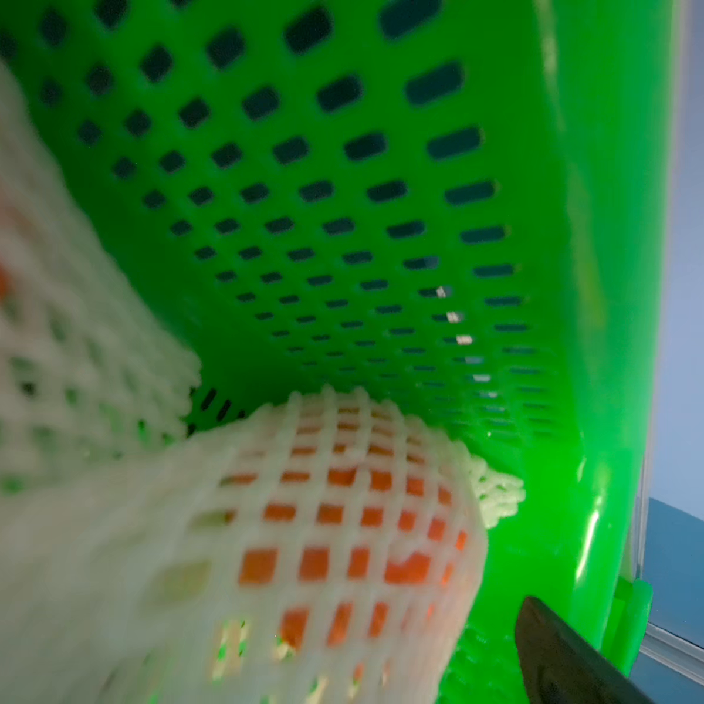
Q: How should I move — left/right, up/down — so the gripper aims at the green perforated basket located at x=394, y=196?
A. right 0.9cm, up 8.4cm B. right 0.9cm, down 8.4cm
A: A
Q: At what distance from the camera does the green perforated basket appear?
A. 5.5cm B. 3.6cm C. 8.5cm
A: A
